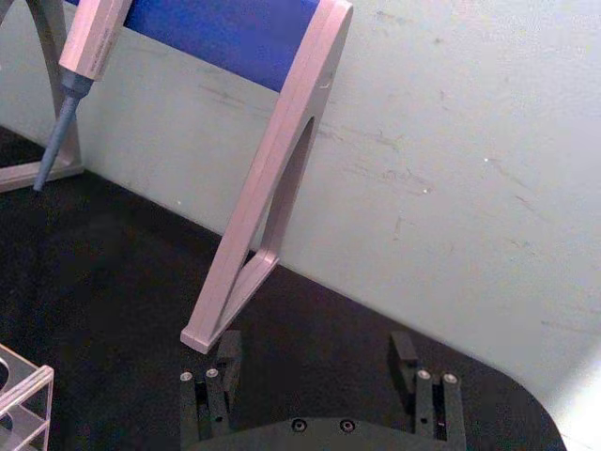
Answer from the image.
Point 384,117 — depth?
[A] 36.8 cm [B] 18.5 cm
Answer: A
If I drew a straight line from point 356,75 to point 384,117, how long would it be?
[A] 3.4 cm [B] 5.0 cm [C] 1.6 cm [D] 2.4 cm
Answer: B
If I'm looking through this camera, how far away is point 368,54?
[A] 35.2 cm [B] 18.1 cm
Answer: A
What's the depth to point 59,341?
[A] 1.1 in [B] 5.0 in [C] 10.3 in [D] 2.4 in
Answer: C
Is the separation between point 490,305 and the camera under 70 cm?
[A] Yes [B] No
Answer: A
